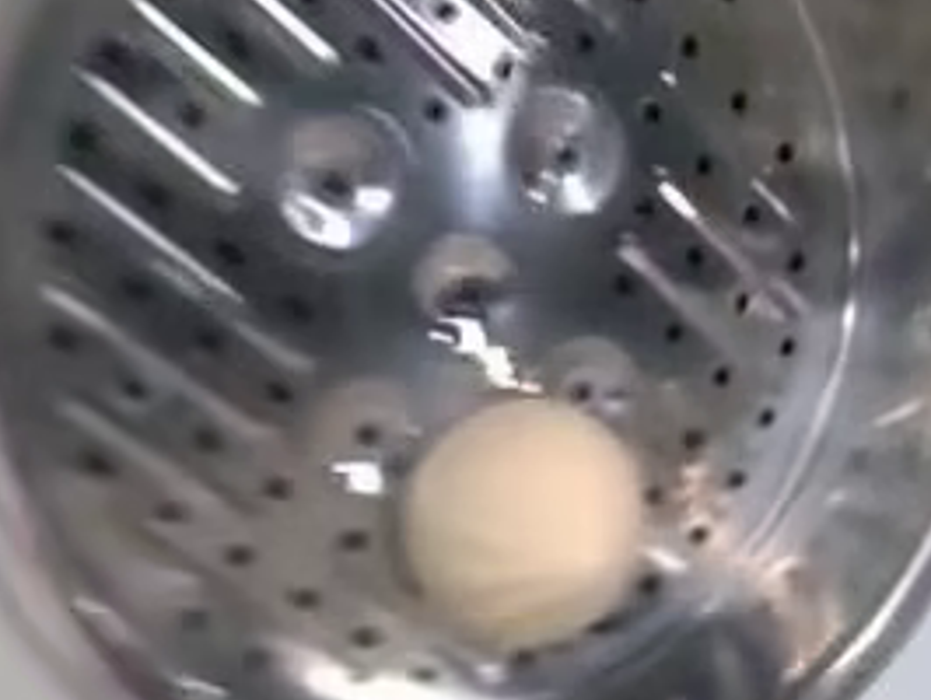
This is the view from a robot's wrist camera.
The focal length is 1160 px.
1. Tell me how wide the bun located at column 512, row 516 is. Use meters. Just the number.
0.070
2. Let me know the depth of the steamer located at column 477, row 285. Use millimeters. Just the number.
346
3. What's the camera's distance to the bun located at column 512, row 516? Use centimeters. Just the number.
32.3
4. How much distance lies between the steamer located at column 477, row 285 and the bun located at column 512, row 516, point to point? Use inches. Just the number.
2.9
